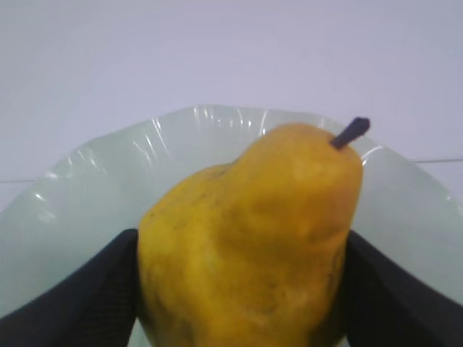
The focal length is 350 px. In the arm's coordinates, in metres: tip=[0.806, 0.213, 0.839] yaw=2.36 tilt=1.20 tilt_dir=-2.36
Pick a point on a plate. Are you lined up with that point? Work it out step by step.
Plate: pixel (97, 193)
Going straight down, the gripper lands at: (235, 343)
Gap right in the picture ~ -0.072 m
Gap up in the picture ~ 0.058 m
Picture right, in the arm's axes = (cos(yaw), sin(yaw)) = (cos(2.36), sin(2.36)) = (-0.710, 0.704)
Picture up, in the arm's axes = (-sin(yaw), cos(yaw)) = (-0.704, -0.710)
Move = gap right * picture right + gap up * picture up = -0.072 * (-0.710, 0.704) + 0.058 * (-0.704, -0.710) = (0.010, -0.092) m
New position = tip + move = (0.806, 0.213) + (0.010, -0.092) = (0.816, 0.121) m
Length of the move = sqrt(0.010**2 + (-0.092)**2) = 0.093 m
Lined up (within 0.02 m)? 0.093 >= 0.02, so no
